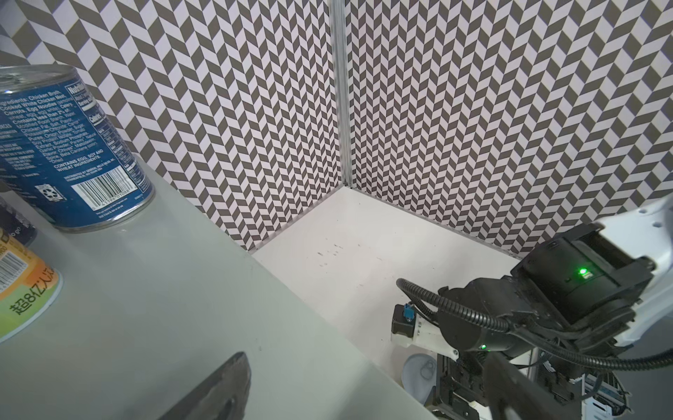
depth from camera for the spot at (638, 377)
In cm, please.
45.0 cm or so.
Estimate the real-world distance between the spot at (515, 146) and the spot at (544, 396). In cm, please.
It comes to 67.7 cm.
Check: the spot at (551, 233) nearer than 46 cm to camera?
no
